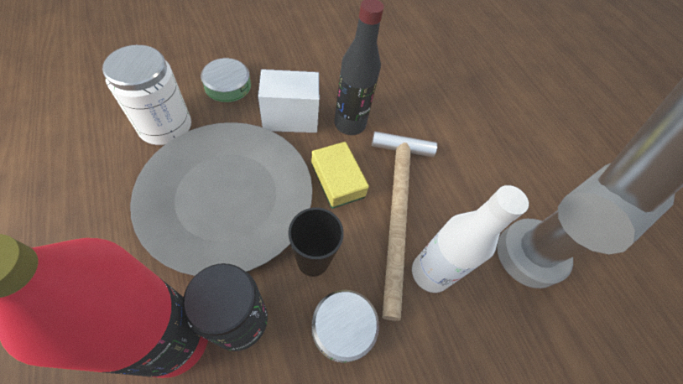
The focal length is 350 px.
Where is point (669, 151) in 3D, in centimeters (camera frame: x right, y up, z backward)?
(28.5, 3.5, -30.9)

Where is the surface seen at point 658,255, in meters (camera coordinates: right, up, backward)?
(0.514, -0.103, -0.582)

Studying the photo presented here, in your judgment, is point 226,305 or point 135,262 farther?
point 226,305

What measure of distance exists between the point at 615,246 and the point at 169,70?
1.992 feet

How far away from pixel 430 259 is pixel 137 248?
1.333ft

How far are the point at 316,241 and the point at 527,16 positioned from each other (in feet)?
2.631

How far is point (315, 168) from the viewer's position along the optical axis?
0.584 metres

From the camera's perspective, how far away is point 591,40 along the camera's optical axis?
0.854m

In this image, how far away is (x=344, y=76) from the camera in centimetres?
53.4

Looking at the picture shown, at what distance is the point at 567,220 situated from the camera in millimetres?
415

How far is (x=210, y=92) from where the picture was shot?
24.70 inches

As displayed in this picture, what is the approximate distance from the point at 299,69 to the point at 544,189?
51.0 cm

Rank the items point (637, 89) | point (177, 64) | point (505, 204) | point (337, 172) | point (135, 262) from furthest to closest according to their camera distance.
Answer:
point (637, 89)
point (177, 64)
point (337, 172)
point (505, 204)
point (135, 262)

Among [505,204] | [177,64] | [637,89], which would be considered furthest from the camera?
[637,89]

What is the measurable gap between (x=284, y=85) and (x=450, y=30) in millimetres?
476

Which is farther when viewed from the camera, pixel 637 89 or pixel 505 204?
pixel 637 89

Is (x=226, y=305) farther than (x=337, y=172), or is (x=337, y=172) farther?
(x=337, y=172)

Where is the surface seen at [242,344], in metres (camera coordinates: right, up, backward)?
(-0.114, -0.175, -0.410)

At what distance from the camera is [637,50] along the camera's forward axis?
0.853 metres

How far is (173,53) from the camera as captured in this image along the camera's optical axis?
69.3cm

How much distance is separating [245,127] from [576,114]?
25.91 inches

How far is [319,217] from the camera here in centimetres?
45.4

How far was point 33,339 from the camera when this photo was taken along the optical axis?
211mm
